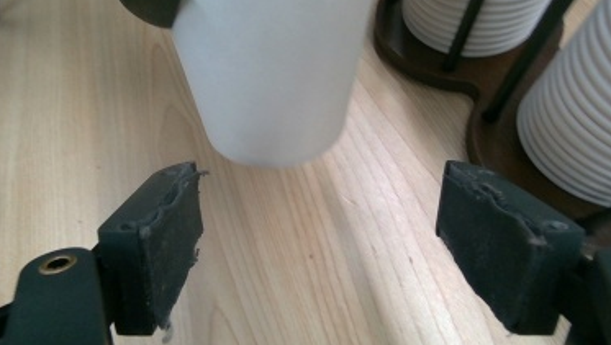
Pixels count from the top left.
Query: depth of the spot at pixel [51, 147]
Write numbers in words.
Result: Nine inches
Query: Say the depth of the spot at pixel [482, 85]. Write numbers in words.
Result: Eight inches
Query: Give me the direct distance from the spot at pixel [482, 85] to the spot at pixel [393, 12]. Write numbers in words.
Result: Three inches
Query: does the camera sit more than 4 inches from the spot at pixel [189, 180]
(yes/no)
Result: No
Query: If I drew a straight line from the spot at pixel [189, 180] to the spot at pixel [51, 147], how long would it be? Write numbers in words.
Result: Seven inches
